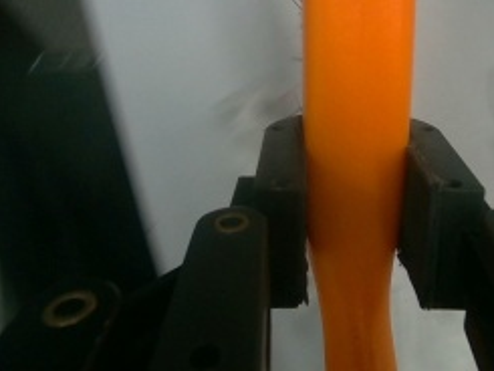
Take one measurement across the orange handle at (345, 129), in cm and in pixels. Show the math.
Actual size: about 2.1 cm
Opposite edges: (305, 129), (408, 129)
Size in pixels = 408 - 305 = 103 px
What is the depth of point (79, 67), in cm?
32.9
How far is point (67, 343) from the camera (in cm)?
5.1
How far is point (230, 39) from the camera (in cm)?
23.6
